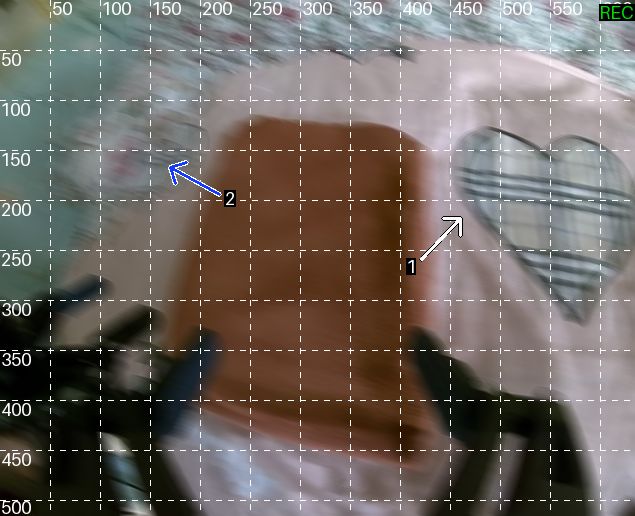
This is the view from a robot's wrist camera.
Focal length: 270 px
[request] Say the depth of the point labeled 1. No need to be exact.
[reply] About 21 centimeters.
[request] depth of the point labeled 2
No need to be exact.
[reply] About 42 centimeters.
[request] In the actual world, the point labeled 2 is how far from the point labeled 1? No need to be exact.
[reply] About 47 centimeters.
